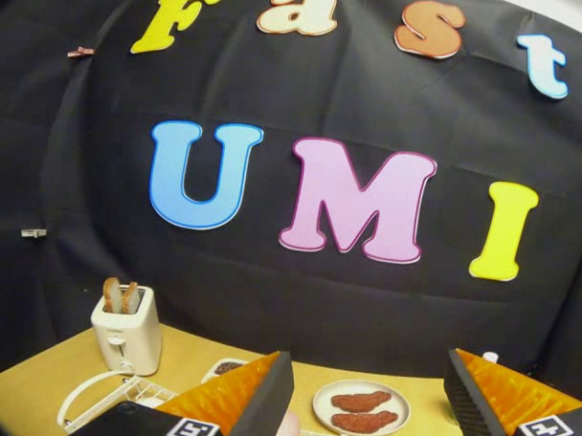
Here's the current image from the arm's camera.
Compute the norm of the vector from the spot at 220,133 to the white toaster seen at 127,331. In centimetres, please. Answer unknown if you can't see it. Approx. 58.3 centimeters.
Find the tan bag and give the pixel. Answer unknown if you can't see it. unknown
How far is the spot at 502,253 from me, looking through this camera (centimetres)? Approx. 69.1 centimeters.
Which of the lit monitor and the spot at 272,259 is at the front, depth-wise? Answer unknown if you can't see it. unknown
